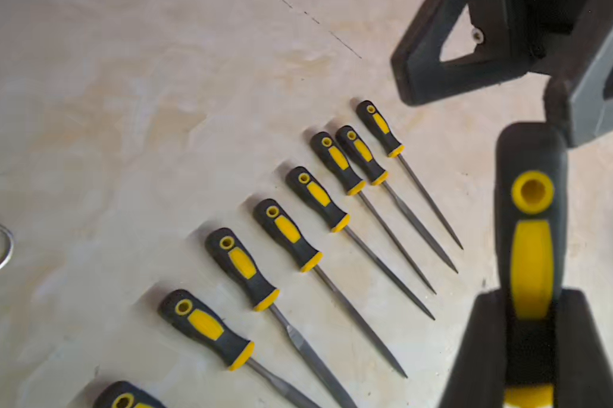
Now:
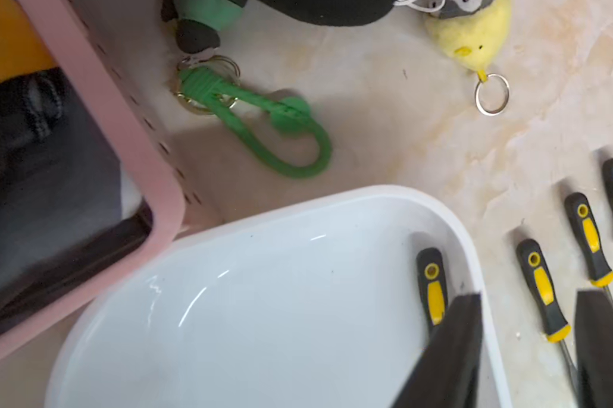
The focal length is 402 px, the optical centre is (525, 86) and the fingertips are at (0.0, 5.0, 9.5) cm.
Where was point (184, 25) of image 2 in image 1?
out of view
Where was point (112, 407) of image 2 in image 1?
out of view
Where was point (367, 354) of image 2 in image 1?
out of view
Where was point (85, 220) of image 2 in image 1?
out of view
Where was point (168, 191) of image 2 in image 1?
out of view
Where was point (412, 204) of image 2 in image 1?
out of view
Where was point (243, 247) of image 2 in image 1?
out of view
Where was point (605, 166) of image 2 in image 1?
[209, 243]
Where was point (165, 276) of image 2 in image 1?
out of view
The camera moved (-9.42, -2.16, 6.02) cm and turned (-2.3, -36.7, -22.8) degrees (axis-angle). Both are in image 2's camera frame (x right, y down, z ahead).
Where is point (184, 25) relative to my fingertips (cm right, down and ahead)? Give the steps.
Same point in image 1: out of view, so can't triangulate
Depth by eye ~ 22.8 cm
Right of the camera ~ -19.4 cm
Down from the camera ~ -3.2 cm
From the fingertips = (right, down, depth) - fingertips = (-19.4, -3.2, 22.8) - (0.0, 5.0, 9.5) = (-19.4, -8.2, 13.3) cm
Would closing now pinch that exact spot? no
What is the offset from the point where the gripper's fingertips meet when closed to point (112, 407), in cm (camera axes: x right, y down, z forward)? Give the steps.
Same point in image 1: out of view, so can't triangulate
Depth by eye ~ 16.5 cm
Right of the camera ~ -17.1 cm
Down from the camera ~ 12.4 cm
From the fingertips = (right, down, depth) - fingertips = (-17.1, 12.4, 16.5) - (0.0, 5.0, 9.5) = (-17.1, 7.4, 7.0) cm
Would closing now pinch that exact spot? no
